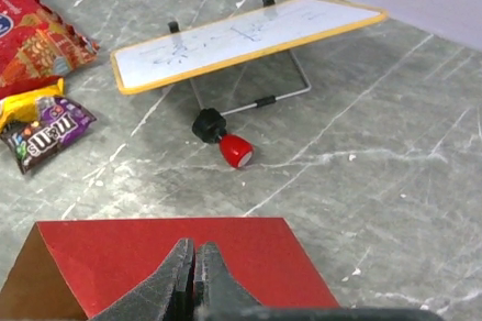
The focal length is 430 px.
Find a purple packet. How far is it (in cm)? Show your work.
Location: (64, 122)
Edge pixels: (12, 150), (80, 104)
Span in pixels = sqrt((80 - 12)^2 + (150 - 104)^2) = 82 px
Real span: about 10.3 cm
Depth = focal length * real span / span in pixels = 430 * 10.3 / 82 = 54.0 cm
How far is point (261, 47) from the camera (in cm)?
44.5
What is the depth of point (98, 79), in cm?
60.6
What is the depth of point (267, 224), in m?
0.41
